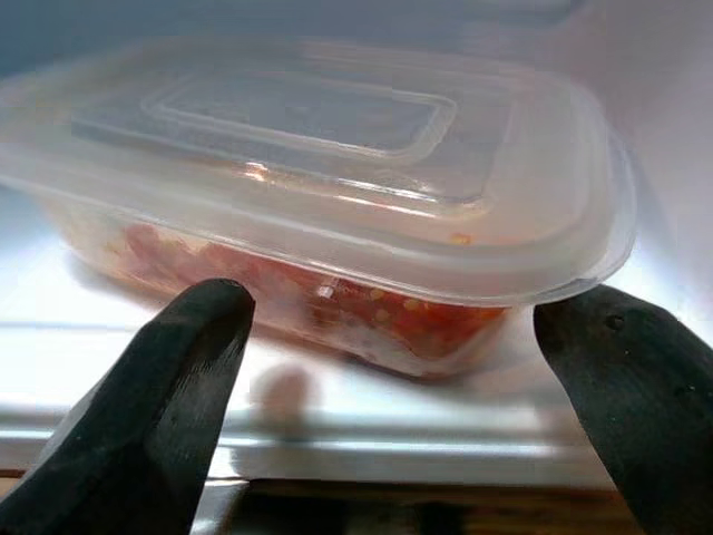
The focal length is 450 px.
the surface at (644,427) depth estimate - 6.8 centimeters
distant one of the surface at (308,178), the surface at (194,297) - The surface at (308,178)
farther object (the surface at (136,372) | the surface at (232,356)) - The surface at (232,356)
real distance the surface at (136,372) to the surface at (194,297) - 2.2 centimeters
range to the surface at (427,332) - 10.9 centimeters
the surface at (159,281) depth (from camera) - 14.5 centimeters
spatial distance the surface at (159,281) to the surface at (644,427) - 13.4 centimeters
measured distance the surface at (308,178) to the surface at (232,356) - 5.7 centimeters
